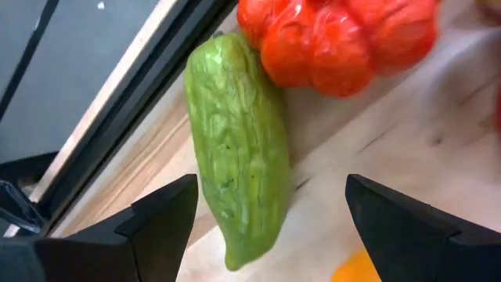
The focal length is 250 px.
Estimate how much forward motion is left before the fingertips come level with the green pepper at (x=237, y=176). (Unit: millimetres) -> Around 7 mm to go.
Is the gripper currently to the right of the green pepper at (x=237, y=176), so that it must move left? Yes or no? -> Yes
